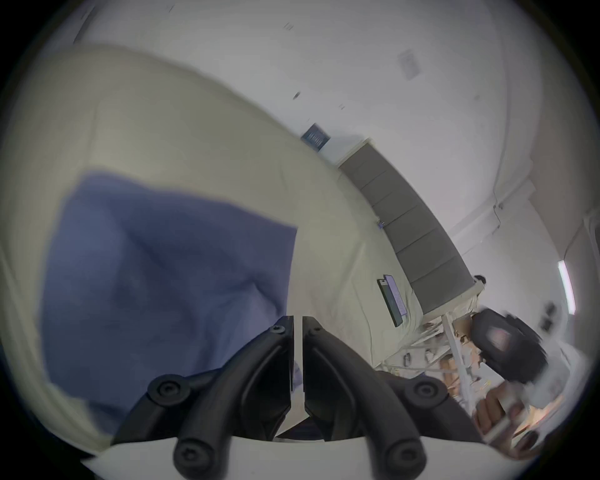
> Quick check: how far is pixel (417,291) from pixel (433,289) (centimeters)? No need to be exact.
The distance is about 8 centimeters.
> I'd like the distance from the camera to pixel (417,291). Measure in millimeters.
The depth is 708 millimeters.
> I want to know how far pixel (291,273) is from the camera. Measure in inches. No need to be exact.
The depth is 12 inches.
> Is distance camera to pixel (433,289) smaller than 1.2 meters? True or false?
true
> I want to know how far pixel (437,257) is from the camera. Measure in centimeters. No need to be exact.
It's roughly 67 centimeters from the lens.
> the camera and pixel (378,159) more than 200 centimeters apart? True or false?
false
